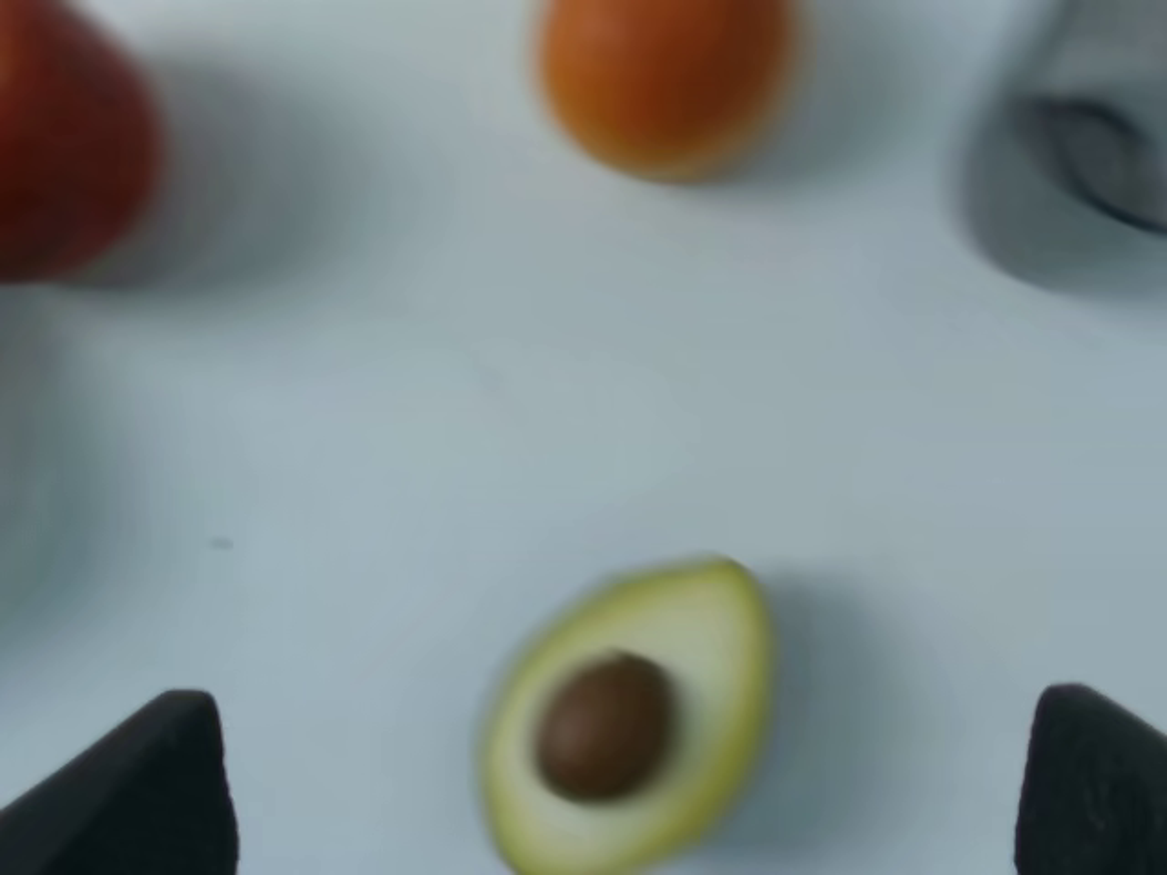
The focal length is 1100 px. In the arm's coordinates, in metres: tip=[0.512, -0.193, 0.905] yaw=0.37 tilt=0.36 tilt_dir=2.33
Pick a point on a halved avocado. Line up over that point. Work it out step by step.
Halved avocado: pixel (628, 719)
Going straight down, the gripper lands at: (693, 518)
Offset right in the picture ~ -0.013 m
Offset up in the picture ~ -0.041 m
Picture right, in the arm's axes = (cos(yaw), sin(yaw)) = (cos(0.37), sin(0.37)) = (0.932, 0.362)
Picture up, in the arm's axes = (-sin(yaw), cos(yaw)) = (-0.362, 0.932)
Move = offset right * picture right + offset up * picture up = -0.013 * (0.932, 0.362) + (-0.041) * (-0.362, 0.932) = (0.003, -0.043) m
Goal = tip + move = (0.512, -0.193) + (0.003, -0.043) = (0.515, -0.236) m
Length of the move = sqrt(0.003**2 + (-0.043)**2) = 0.043 m
Lined up to begin with (within 0.02 m)? 0.043 >= 0.02, so no
